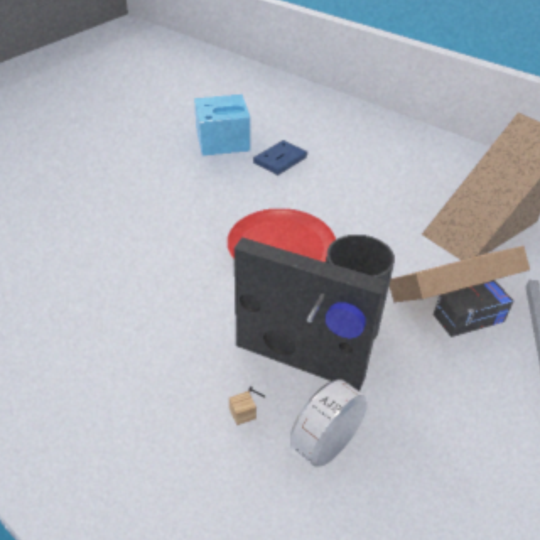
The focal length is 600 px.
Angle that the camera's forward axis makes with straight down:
48°
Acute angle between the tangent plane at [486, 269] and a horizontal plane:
43°
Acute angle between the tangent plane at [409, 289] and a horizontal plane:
90°
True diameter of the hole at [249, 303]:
2.6 centimetres
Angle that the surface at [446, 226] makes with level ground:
42°
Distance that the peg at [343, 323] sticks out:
0.9 centimetres
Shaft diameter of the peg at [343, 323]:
3.9 centimetres
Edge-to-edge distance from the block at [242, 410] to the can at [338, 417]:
5.6 centimetres
